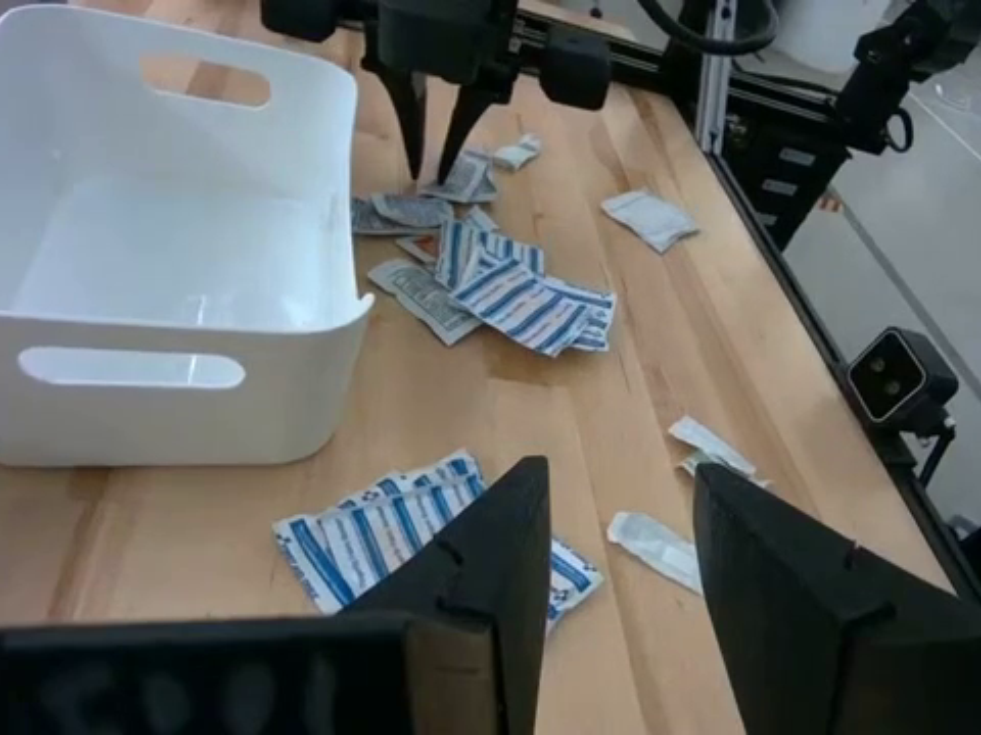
Which image half, right or left, should the arm drop a lid in so it is on the other side from the white packet located at (648, 215)? left
If you swept your gaze across the photo from one side edge to the other, which edge, left or right, should you start from to reach the white packet located at (648, 215) as early as possible? right
